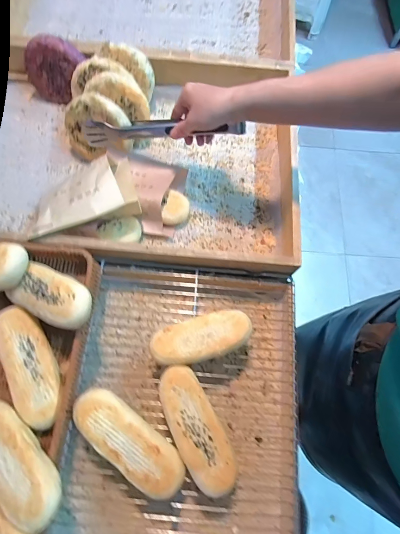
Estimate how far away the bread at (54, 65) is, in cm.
57.9
